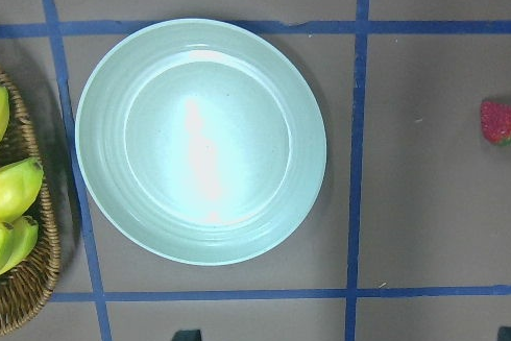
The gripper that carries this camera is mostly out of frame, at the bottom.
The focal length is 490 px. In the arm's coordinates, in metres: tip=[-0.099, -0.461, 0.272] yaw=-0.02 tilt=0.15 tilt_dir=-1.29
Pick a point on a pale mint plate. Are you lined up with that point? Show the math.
Pale mint plate: pixel (202, 138)
Spot straight below the gripper: (320, 160)
Gap right in the image ≈ -0.096 m
Gap up in the image ≈ 0.019 m
Image right, in the arm's axes = (cos(yaw), sin(yaw)) = (cos(-0.02), sin(-0.02)) = (1.000, -0.020)
Image up, in the arm's axes = (-sin(yaw), cos(yaw)) = (0.020, 1.000)
Move = gap right × image right + gap up × image up = -0.096 × (1.000, -0.020) + 0.019 × (0.020, 1.000) = (-0.096, 0.021) m
Goal = tip + move = (-0.099, -0.461) + (-0.096, 0.021) = (-0.195, -0.440) m
Length of the move = √((-0.096)² + 0.021²) = 0.098 m
Lined up (within 0.02 m)? 0.098 ≥ 0.02, so no
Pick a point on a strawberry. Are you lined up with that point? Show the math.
Strawberry: pixel (501, 119)
Spot straight below the gripper: (320, 160)
Gap right in the image ≈ 0.143 m
Gap up in the image ≈ 0.031 m
Image right, in the arm's axes = (cos(yaw), sin(yaw)) = (cos(-0.02), sin(-0.02)) = (1.000, -0.020)
Image up, in the arm's axes = (-sin(yaw), cos(yaw)) = (0.020, 1.000)
Move = gap right × image right + gap up × image up = 0.143 × (1.000, -0.020) + 0.031 × (0.020, 1.000) = (0.144, 0.028) m
Goal = tip + move = (-0.099, -0.461) + (0.144, 0.028) = (0.045, -0.433) m
Length of the move = √(0.144² + 0.028²) = 0.147 m
Lined up (within 0.02 m)? 0.147 ≥ 0.02, so no
